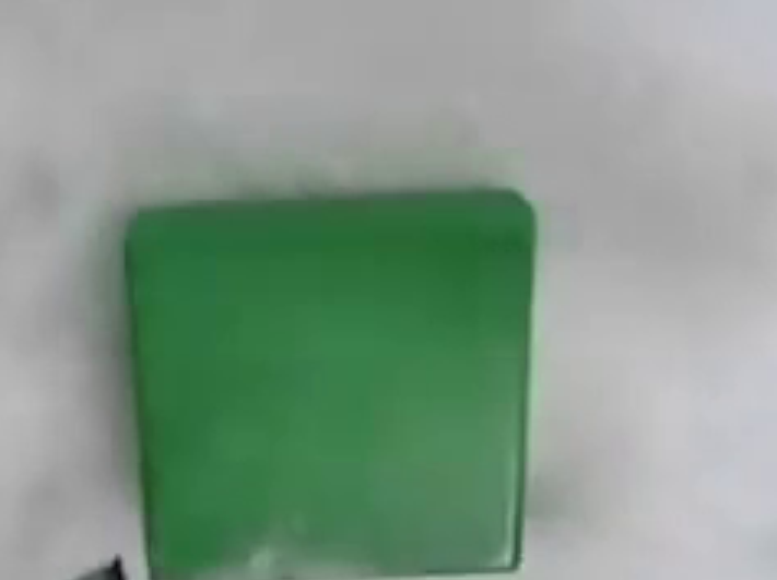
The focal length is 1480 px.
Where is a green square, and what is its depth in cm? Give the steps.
Position in the image: (329, 342)
Edge pixels: (140, 397), (526, 379)
Apparent size = √((526 - 140)² + (397 - 379)²) = 386 px
True size ≈ 3.4 cm
Distance = focal length · true size / apparent size = 1480 · 3.4 / 386 = 13.0 cm
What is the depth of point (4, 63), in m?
0.128
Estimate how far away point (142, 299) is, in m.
0.127
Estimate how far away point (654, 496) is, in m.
0.147
